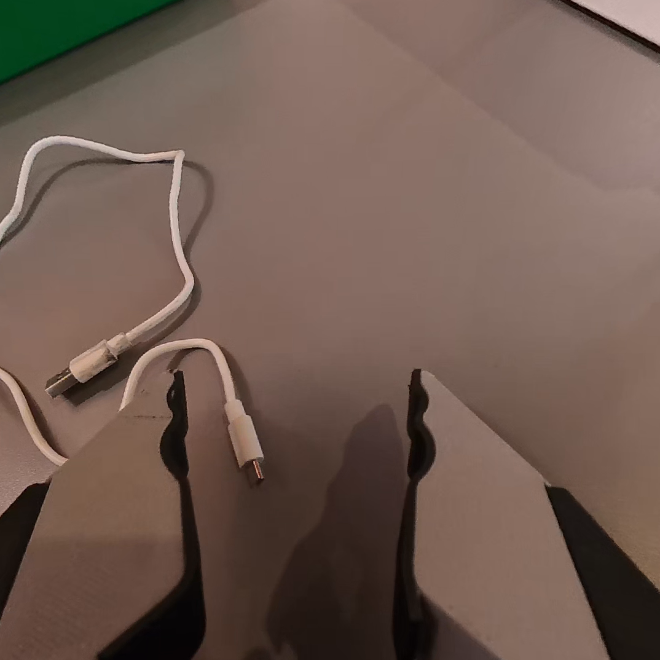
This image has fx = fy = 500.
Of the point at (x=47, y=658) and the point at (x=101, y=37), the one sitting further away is the point at (x=101, y=37).
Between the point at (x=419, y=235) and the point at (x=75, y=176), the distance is 17.3cm.
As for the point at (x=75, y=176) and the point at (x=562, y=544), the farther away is the point at (x=75, y=176).
